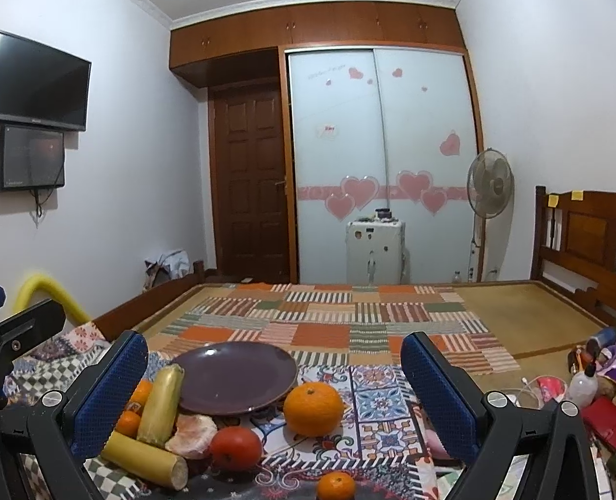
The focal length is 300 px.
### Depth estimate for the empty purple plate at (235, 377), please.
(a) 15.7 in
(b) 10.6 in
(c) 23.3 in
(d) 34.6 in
a

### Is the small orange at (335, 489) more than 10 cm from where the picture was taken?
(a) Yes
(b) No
a

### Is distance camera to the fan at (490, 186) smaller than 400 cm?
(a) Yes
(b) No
a

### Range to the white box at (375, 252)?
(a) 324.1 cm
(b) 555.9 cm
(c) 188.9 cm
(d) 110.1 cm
c

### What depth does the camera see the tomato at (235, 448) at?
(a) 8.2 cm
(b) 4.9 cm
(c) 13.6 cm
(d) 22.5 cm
d

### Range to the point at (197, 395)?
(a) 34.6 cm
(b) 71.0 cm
a

